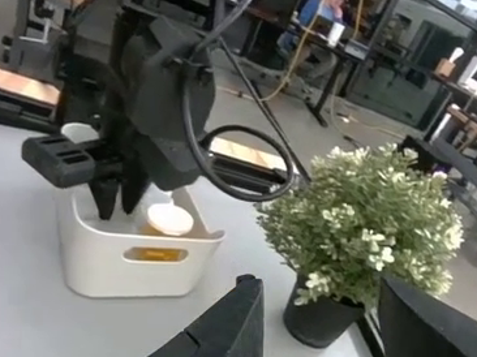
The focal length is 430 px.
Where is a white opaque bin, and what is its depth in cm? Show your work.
Location: (106, 274)
Opposite edges: (61, 242), (219, 242)
Apparent span = 219 - 61 = 158 px
Actual span ≈ 13.5 cm
Distance = focal length · actual span / apparent span = 430 · 13.5 / 158 = 36.7 cm
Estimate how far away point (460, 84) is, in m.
3.93
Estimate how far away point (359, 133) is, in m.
4.43
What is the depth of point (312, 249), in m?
0.38
